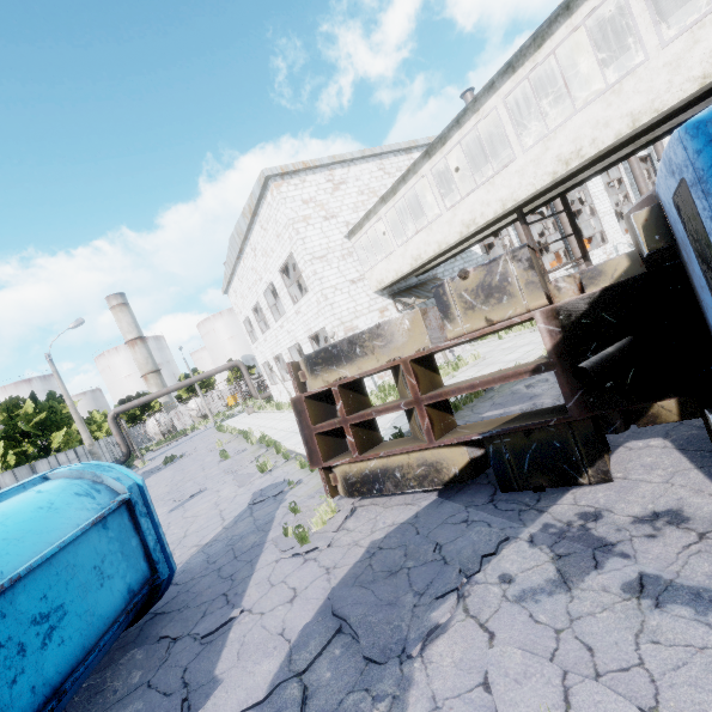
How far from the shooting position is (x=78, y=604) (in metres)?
4.46

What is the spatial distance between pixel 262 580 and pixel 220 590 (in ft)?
2.70

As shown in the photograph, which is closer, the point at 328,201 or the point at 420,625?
the point at 420,625

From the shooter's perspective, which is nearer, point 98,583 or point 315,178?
point 98,583

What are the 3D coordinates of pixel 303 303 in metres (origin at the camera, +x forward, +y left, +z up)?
(20.02, 2.78, 2.75)

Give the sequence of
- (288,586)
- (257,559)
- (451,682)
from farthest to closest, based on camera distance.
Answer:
(257,559)
(288,586)
(451,682)

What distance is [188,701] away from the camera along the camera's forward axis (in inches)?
156

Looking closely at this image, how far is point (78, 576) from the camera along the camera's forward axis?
4.59 metres

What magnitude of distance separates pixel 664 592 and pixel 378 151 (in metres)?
21.0

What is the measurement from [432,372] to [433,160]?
9416 millimetres

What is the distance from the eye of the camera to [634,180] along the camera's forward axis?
28.5 meters

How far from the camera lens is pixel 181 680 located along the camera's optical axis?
4337mm

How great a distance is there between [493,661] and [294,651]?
7.00ft

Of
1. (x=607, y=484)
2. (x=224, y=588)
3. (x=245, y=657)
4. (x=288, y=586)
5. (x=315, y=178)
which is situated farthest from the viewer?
(x=315, y=178)

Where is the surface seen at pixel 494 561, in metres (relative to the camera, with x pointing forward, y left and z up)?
(4.17, -1.51, -2.25)

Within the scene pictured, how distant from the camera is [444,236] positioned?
13.7 metres

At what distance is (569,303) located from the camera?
4.67 meters

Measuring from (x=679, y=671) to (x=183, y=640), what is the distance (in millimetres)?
5449

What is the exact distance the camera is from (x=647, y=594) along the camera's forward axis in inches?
123

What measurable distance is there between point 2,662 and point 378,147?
2189 centimetres

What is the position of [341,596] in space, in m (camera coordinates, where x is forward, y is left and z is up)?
(4.34, 0.17, -2.76)

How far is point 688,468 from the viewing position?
4382mm

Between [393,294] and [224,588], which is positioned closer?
[224,588]
